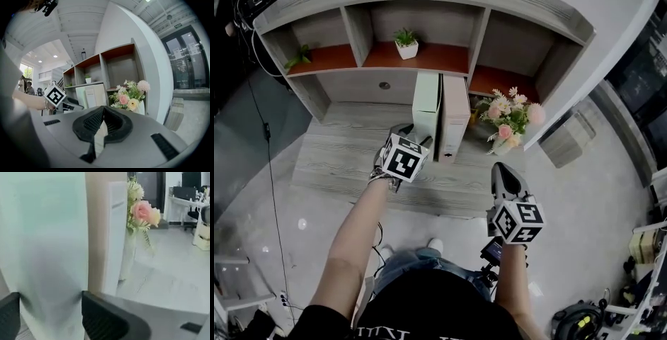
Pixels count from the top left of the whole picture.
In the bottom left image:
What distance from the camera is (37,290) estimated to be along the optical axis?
66 millimetres

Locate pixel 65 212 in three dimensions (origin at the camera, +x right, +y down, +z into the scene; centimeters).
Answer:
(-2.0, -2.4, 6.1)

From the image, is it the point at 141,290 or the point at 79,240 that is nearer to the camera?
the point at 79,240

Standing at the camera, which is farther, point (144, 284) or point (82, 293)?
point (144, 284)

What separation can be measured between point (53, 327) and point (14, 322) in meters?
0.032

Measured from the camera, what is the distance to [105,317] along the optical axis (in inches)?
2.87

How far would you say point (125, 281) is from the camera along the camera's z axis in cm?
43.9

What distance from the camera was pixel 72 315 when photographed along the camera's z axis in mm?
103

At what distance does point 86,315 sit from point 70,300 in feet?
0.061

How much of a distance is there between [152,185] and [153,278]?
326.7 centimetres

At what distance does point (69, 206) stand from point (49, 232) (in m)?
0.019

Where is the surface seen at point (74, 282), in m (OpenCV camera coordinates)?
(-0.021, 0.019, 0.088)

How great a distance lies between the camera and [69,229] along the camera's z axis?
0.068 m

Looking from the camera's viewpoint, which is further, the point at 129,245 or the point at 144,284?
the point at 144,284

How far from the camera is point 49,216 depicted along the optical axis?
0.178 feet

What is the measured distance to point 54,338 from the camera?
0.098m

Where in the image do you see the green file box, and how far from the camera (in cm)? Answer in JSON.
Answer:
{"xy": [37, 238], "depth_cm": 5.4}

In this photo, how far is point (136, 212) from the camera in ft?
0.817
